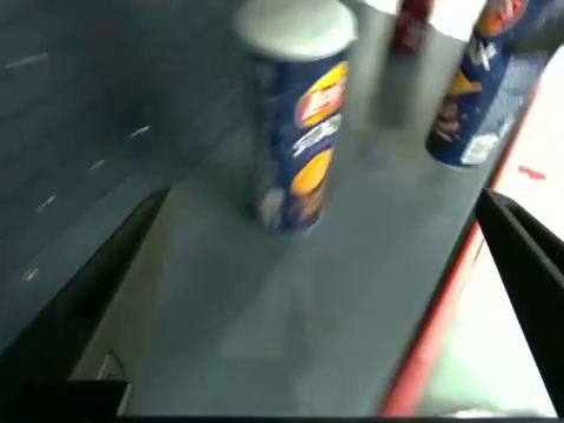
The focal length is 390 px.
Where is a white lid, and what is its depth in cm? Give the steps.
Position in the image: (293, 29)
Edge pixels: (237, 30), (355, 30)
Span in the image = 355 - 237 = 118 px
Actual span ≈ 7.0 cm
Depth = focal length × actual span / span in the image = 390 × 7.0 / 118 = 23.1 cm
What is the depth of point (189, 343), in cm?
31.8
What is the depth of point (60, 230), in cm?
30.9
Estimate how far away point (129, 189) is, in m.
0.357
